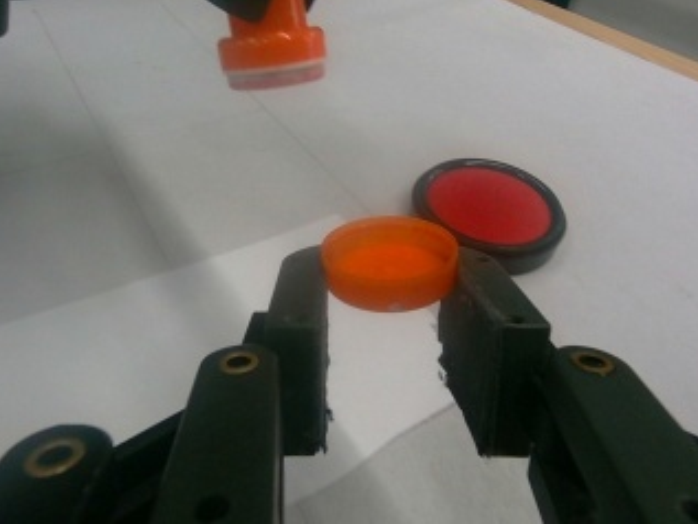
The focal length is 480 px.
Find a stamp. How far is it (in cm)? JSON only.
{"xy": [271, 47], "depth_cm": 10.7}
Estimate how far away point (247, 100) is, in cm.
29.4
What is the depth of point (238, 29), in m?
0.108
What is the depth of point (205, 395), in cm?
6.1
